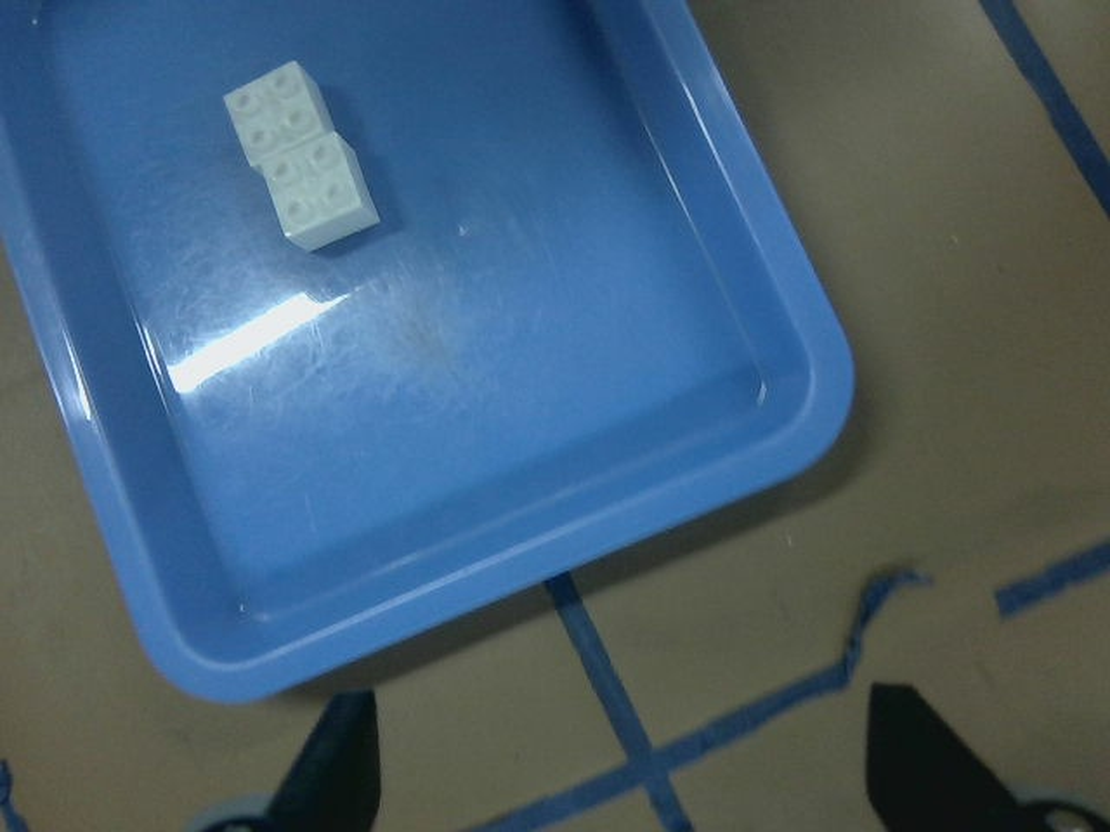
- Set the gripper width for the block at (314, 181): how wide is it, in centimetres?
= 3.4
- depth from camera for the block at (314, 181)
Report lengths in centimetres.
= 30.3
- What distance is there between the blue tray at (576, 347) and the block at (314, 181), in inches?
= 4.6
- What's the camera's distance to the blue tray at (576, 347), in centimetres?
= 30.3
